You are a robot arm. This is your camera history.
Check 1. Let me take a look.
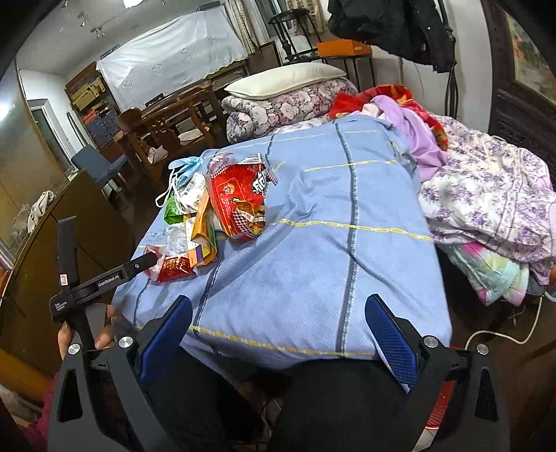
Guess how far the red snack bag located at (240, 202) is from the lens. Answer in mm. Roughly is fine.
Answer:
243
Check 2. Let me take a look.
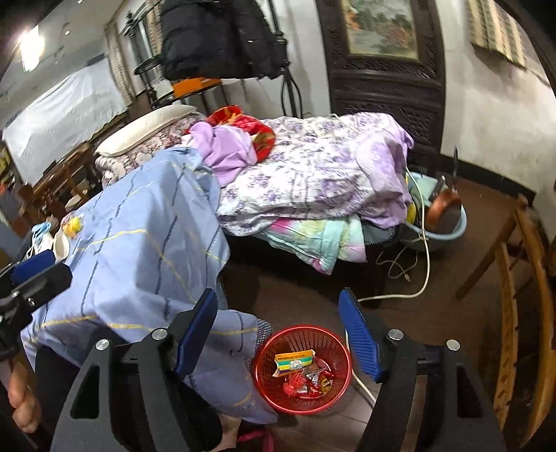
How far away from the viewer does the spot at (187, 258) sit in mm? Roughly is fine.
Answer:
403
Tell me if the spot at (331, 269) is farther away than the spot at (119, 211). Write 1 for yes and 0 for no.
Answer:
1
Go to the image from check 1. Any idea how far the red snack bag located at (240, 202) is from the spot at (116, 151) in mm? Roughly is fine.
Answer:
3089
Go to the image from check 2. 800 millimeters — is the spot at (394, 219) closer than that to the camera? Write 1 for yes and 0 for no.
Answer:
1
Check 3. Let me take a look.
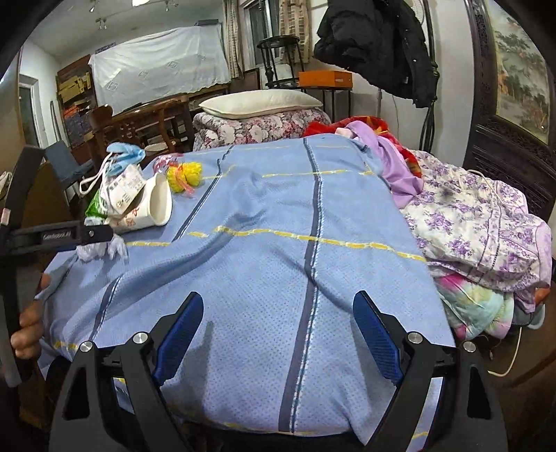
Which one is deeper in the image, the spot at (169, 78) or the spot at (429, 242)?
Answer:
spot at (169, 78)
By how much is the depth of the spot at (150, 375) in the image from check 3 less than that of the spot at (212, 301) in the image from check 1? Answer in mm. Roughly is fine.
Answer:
190
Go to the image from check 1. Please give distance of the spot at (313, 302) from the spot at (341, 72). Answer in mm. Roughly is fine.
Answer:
1473
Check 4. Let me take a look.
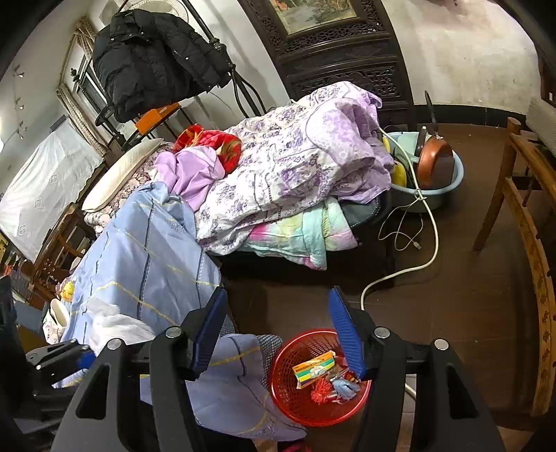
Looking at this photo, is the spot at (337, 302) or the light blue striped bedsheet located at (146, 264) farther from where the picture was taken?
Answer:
light blue striped bedsheet located at (146, 264)
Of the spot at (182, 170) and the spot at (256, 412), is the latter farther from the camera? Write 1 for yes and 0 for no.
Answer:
0
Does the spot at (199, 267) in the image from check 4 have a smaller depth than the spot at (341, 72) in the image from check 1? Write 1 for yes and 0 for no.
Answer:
1
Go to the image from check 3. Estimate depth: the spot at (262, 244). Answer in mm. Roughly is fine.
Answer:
182
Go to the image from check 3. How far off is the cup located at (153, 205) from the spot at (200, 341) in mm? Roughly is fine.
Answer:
167
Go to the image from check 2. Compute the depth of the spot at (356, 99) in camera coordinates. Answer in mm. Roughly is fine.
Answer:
858
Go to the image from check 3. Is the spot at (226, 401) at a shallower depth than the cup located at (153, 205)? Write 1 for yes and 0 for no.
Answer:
1
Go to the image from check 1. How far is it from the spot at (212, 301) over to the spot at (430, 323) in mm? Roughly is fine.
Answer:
240
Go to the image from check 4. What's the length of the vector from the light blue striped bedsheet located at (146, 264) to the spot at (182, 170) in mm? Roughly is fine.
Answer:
370
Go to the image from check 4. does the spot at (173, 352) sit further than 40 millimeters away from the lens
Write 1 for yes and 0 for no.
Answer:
1
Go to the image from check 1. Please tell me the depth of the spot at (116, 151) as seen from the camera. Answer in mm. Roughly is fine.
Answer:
2113
